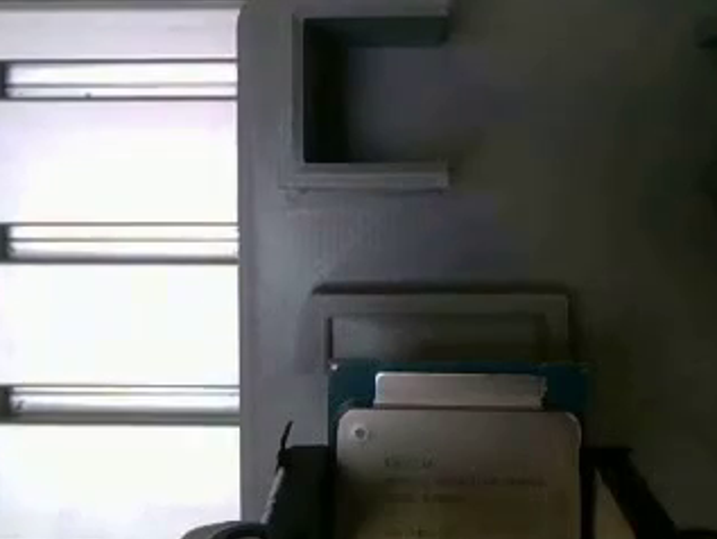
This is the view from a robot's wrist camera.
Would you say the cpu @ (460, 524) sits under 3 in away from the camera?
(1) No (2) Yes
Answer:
(1)
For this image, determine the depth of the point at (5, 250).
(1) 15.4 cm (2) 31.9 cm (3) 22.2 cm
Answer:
(3)
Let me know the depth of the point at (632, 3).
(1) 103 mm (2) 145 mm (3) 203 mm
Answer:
(3)
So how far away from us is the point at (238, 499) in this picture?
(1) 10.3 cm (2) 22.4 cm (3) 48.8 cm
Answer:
(2)
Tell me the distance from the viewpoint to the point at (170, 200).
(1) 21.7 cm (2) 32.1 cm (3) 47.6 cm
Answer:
(1)
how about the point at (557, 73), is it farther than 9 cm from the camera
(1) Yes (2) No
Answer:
(1)
